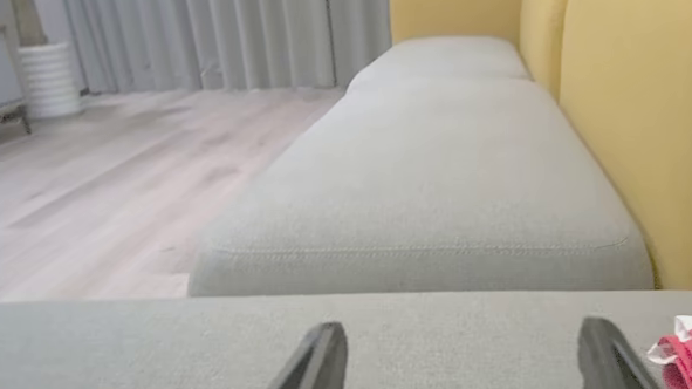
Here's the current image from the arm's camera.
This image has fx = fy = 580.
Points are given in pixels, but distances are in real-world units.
Q1. Give me the direct distance from the spot at <105, 114> to the spot at <427, 374>.
A1. 3527 mm

Q2. How far into the scene is the spot at <146, 200>, counting from the camera?
A2. 2013 mm

Q3. Please tell me the depth of the spot at <682, 32> as seen from the camera.
A3. 639 mm

Q4. What's the distance from my viewpoint to the spot at <105, 114>?
A4. 3567 mm

Q5. Depth estimate for the spot at <289, 273>, please.
A5. 684 mm

